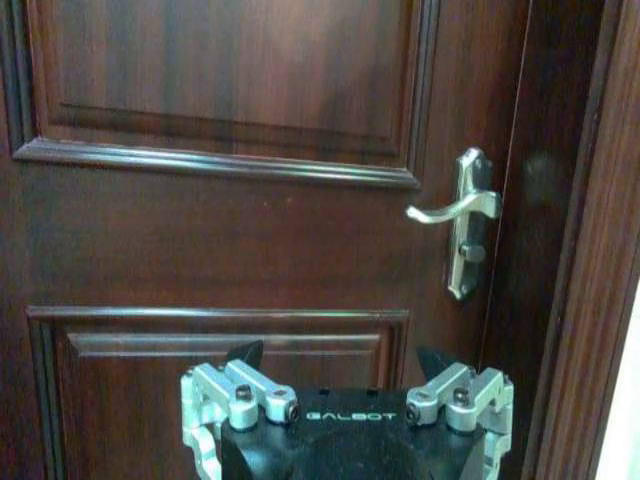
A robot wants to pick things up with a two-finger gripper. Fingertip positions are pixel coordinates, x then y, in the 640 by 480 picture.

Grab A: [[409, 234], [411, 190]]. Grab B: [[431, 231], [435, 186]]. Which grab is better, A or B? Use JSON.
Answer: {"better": "B", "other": "off_balance"}

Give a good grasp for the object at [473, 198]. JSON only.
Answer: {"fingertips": [[443, 225], [445, 186]]}

